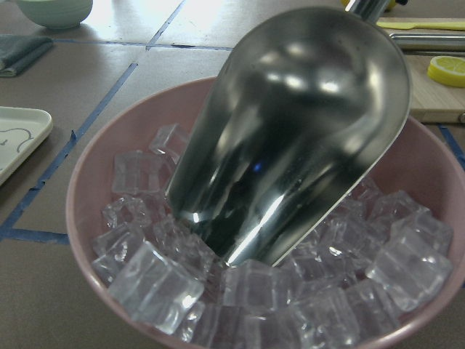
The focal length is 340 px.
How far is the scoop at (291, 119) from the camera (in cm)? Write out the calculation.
Physical size: about 12.9 cm
Endpoints: (192, 230), (376, 26)
Apparent size = sqrt((376 - 192)^2 + (230 - 26)^2) = 275 px
Depth = focal length * physical size / apparent size = 340 * 12.9 / 275 = 15.9 cm
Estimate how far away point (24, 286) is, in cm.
22.9
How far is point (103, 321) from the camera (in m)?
0.21
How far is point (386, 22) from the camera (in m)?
0.59
